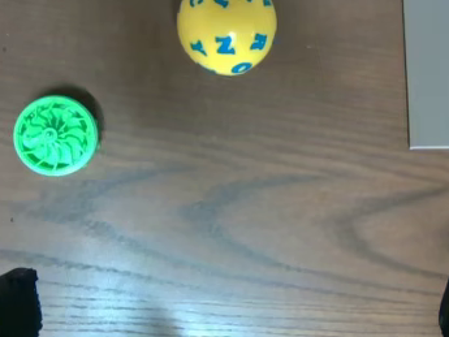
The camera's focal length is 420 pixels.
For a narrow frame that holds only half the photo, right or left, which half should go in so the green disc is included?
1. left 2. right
1
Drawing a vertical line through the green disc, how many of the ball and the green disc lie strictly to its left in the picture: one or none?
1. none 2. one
1
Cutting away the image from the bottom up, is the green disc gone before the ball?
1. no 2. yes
2
